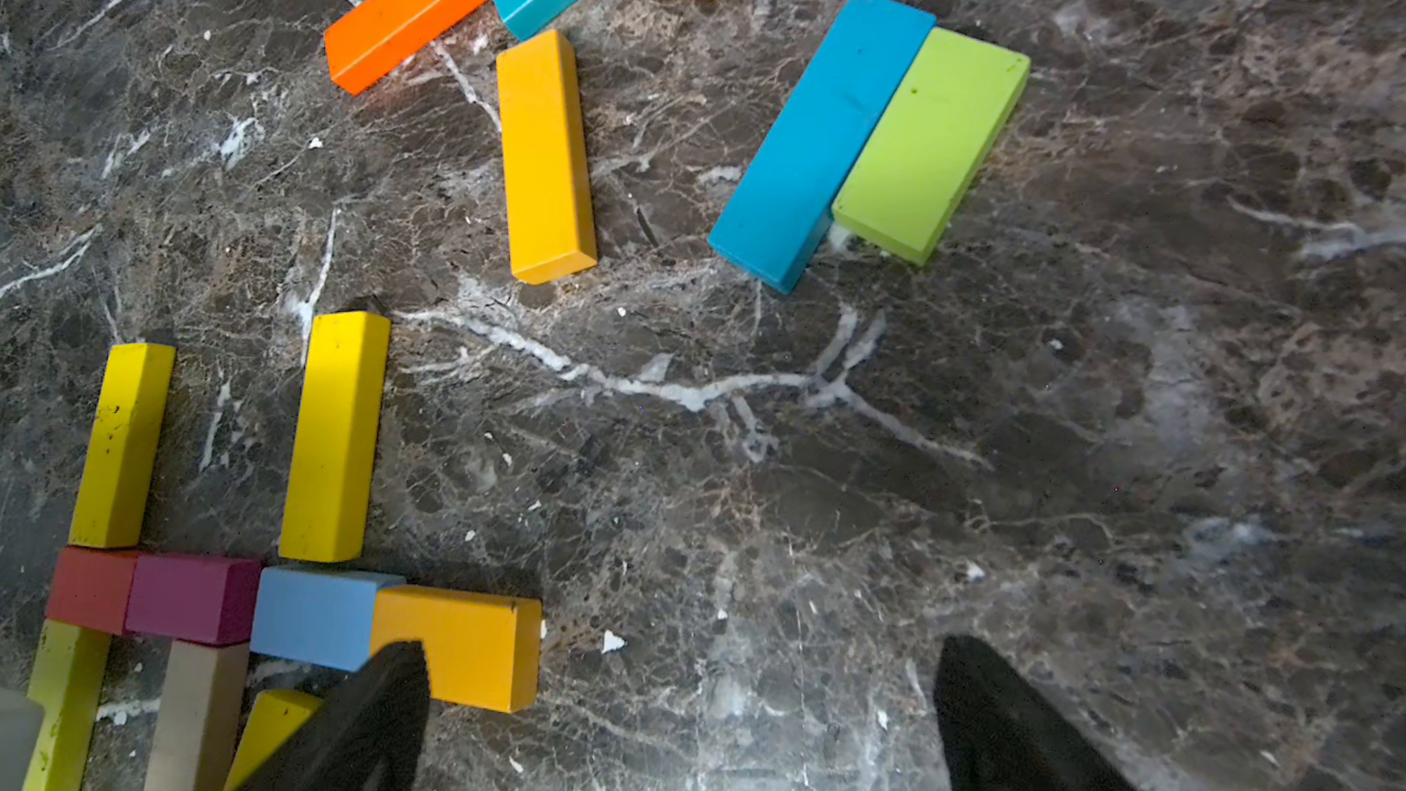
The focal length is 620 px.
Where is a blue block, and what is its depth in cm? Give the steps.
Position in the image: (769, 229)
Opposite edges: (747, 270), (898, 3)
Apparent size = √((898 - 747)² + (270 - 3)²) = 307 px
Physical size ≈ 9.2 cm
Distance from the camera = focal length · physical size / apparent size = 620 · 9.2 / 307 = 18.6 cm
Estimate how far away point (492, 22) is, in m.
0.280
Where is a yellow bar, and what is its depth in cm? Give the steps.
Position in the image: (348, 340)
Opposite edges: (296, 431), (375, 442)
Apparent size = √((375 - 296)² + (442 - 431)²) = 80 px
Physical size ≈ 3.3 cm
Distance from the camera = focal length · physical size / apparent size = 620 · 3.3 / 80 = 25.6 cm
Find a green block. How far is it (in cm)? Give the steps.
Position in the image: (903, 191)
Opposite edges: (874, 243), (985, 44)
Apparent size = √((985 - 874)² + (243 - 44)²) = 228 px
Physical size ≈ 6.3 cm
Distance from the camera = focal length · physical size / apparent size = 620 · 6.3 / 228 = 17.1 cm
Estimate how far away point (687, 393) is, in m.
0.207
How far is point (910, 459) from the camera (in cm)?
17.9
